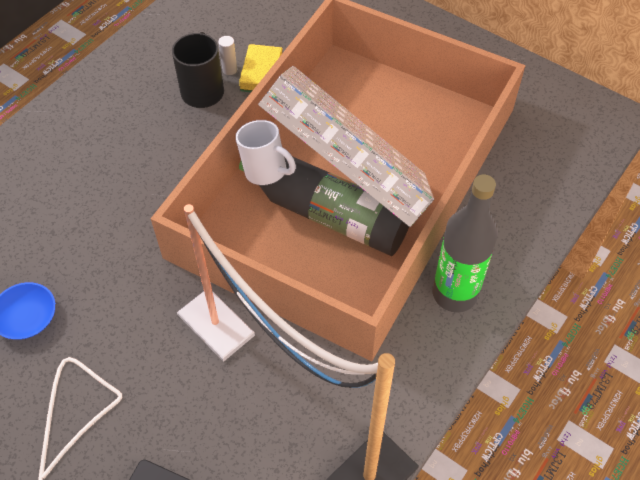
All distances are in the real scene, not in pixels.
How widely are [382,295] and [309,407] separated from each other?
228 mm

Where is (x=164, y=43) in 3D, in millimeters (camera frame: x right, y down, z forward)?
(-318, -402, 1704)

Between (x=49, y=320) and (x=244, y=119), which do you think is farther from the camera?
(x=244, y=119)

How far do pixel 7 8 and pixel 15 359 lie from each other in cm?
154.3

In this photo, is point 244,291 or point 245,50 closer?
point 244,291

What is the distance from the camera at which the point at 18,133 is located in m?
1.575

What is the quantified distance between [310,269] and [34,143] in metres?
0.589

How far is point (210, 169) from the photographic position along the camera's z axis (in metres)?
1.417

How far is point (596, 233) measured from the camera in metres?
1.954

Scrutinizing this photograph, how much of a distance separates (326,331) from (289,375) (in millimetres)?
90

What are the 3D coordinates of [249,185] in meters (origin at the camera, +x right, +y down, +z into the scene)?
(-0.127, -0.098, 1.502)

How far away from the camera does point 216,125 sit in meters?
1.584

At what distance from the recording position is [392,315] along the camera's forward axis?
1311 mm

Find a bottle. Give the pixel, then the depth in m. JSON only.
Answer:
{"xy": [466, 250], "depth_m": 1.208}

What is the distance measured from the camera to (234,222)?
145.9cm

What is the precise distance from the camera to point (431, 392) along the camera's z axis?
1288 millimetres

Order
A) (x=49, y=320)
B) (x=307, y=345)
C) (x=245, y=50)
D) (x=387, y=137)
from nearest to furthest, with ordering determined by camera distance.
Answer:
(x=307, y=345) → (x=49, y=320) → (x=387, y=137) → (x=245, y=50)

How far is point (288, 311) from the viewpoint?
1329 millimetres
